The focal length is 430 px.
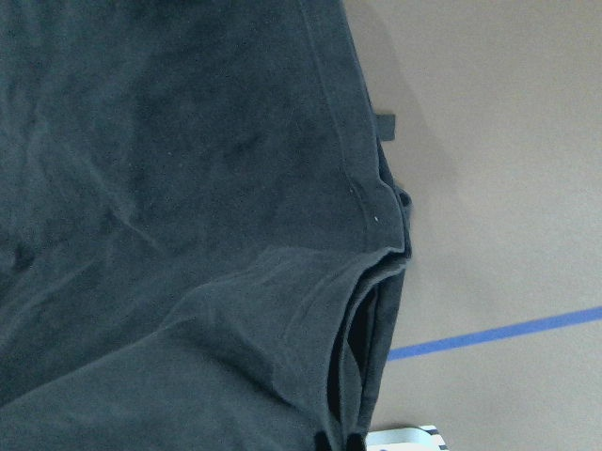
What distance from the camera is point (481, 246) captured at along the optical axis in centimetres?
27.3

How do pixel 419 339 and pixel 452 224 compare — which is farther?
pixel 419 339

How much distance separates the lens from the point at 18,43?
27.5cm

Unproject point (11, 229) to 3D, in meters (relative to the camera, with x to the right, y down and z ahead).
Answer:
(-0.224, 0.004, 0.335)

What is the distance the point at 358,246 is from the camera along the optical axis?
0.261 m

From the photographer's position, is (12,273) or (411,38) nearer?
(411,38)

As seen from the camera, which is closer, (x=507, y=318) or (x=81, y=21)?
(x=81, y=21)

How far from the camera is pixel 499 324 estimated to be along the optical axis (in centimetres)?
29.7

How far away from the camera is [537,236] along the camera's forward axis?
26.3cm

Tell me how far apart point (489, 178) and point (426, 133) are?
46mm

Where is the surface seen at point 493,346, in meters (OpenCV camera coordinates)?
(0.133, 0.085, 0.302)

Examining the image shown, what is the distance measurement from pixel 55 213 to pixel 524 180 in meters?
0.322

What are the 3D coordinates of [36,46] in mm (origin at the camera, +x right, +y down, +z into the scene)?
(-169, -113, 275)

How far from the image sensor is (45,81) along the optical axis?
11.16 inches

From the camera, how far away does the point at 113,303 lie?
32.7 cm

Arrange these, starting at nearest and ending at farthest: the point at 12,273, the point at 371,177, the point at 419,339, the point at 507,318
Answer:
1. the point at 371,177
2. the point at 507,318
3. the point at 419,339
4. the point at 12,273

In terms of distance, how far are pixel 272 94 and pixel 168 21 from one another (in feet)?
0.238

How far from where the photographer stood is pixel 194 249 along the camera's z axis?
0.303 meters

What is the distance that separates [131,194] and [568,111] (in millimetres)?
272

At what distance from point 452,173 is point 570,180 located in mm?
64

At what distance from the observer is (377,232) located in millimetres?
259

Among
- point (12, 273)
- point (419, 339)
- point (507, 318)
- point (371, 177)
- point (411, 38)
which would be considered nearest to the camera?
point (411, 38)

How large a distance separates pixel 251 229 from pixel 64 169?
0.143 metres
